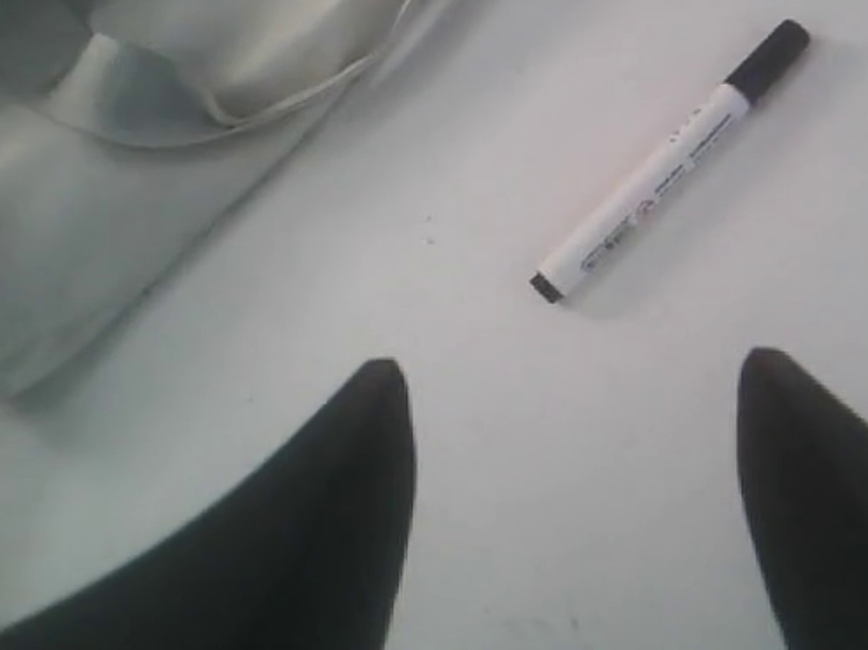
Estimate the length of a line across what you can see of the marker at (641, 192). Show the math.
Actual size ≈ 13.6 cm
Opposite edges: (541, 293), (803, 30)
Size in pixels = √((803 − 541)² + (293 − 30)²) = 371 px
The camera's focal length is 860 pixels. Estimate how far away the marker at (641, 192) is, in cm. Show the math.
Distance from the camera = focal length × actual size / size in pixels = 860 × 13.6 / 371 = 31.5 cm
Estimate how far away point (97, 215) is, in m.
0.337
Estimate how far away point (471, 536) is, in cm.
29.8
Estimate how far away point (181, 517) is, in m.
0.325
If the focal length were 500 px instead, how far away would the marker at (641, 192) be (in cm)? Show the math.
Distance from the camera = focal length × actual size / size in pixels = 500 × 13.6 / 371 = 18.3 cm
